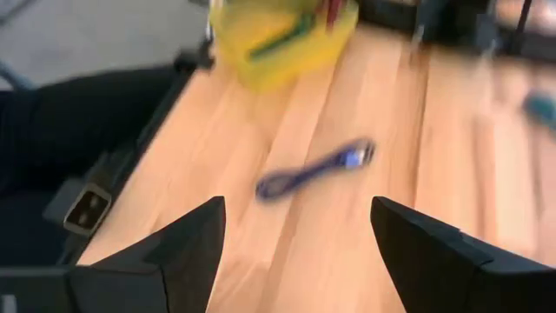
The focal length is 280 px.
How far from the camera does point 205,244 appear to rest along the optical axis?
0.08 m

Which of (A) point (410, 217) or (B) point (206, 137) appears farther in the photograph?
(B) point (206, 137)

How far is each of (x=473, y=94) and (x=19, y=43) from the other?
216.5 centimetres

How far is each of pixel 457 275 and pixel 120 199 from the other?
1.139 ft

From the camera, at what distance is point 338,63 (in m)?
0.43

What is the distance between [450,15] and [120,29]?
69.69 inches

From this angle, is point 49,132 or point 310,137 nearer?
point 310,137

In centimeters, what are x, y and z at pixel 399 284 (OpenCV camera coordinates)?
(3.9, 4.0, 8.8)

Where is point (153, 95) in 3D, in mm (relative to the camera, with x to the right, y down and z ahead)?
(-255, -131, 578)

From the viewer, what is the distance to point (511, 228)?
1.039ft

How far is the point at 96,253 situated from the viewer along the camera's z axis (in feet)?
0.98

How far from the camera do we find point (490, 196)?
334mm

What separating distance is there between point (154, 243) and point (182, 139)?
1.044ft

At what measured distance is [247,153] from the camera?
35.8 centimetres

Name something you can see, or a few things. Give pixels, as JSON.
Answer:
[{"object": "green cable", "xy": [277, 43]}]

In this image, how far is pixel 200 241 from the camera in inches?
2.99

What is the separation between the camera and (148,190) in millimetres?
333

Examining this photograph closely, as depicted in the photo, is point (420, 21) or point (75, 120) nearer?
point (420, 21)
